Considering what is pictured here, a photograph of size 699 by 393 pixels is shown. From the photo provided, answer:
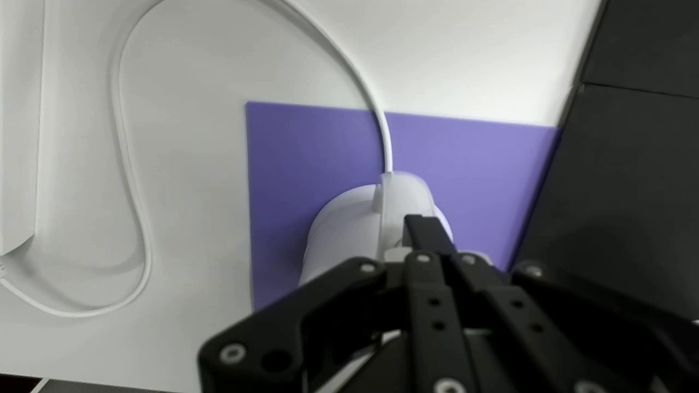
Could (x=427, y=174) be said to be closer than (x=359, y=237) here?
No

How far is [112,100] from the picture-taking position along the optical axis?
0.328 meters

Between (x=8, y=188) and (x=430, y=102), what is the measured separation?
0.355 metres

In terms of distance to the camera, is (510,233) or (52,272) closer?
(510,233)

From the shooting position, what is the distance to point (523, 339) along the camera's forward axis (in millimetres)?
85

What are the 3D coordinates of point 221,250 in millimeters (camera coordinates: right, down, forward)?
(-126, 50, 389)

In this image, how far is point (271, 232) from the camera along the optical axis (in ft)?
1.235

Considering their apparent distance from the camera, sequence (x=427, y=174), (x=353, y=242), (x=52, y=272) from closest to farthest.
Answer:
(x=353, y=242) → (x=427, y=174) → (x=52, y=272)

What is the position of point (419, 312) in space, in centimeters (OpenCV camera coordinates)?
(1.6, 2.7, 9.4)

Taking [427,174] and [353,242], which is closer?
[353,242]

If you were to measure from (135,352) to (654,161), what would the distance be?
21.55 inches

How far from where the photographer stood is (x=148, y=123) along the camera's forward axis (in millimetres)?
337

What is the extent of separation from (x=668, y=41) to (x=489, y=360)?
0.313 meters

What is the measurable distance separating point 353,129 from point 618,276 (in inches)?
11.11

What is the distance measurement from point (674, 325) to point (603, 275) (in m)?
0.319

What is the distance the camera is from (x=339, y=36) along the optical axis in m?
0.299

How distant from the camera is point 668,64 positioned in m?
0.291

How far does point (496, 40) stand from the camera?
0.294 m

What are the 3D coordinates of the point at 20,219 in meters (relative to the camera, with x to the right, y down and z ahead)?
(-0.299, 0.019, 0.363)

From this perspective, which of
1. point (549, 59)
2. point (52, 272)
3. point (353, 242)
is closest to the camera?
point (353, 242)

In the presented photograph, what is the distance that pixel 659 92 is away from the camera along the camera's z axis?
0.300 m

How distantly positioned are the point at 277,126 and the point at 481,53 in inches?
6.63

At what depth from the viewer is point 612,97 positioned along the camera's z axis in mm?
303
